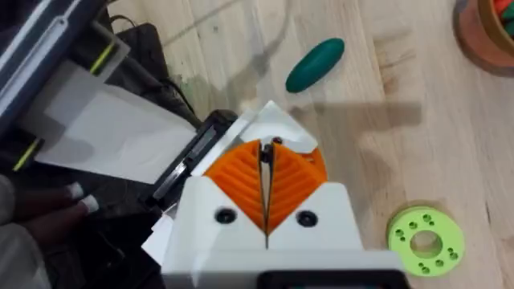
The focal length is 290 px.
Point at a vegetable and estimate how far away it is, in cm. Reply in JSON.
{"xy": [316, 65], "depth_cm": 36.1}
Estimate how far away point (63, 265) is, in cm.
155.8
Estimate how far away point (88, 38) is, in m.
0.13
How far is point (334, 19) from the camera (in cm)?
38.4
